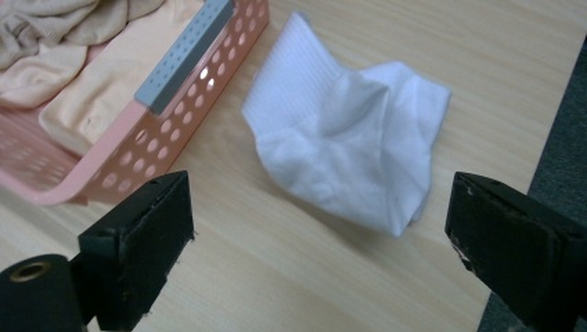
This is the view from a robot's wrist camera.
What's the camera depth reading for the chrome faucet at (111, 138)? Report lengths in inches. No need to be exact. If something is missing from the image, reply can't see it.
can't see it
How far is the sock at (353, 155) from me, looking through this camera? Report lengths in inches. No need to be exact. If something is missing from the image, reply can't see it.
7 in
